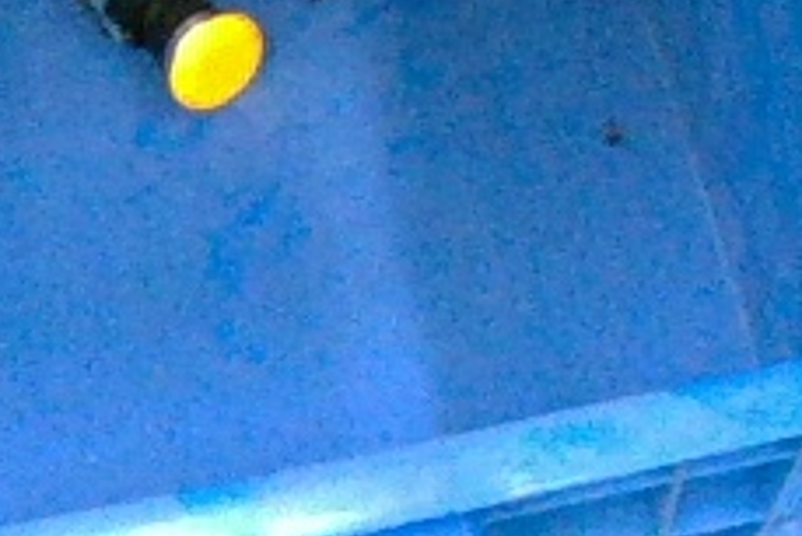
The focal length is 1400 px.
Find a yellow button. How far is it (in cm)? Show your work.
Location: (218, 47)
Edges: (217, 12), (217, 106)
Size in the image = 106 - 12 = 94 px
Physical size ≈ 3.6 cm
Depth = focal length × physical size / size in the image = 1400 × 3.6 / 94 = 53.6 cm
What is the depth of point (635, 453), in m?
0.273
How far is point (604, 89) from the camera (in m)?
0.503
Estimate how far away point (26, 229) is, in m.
0.513
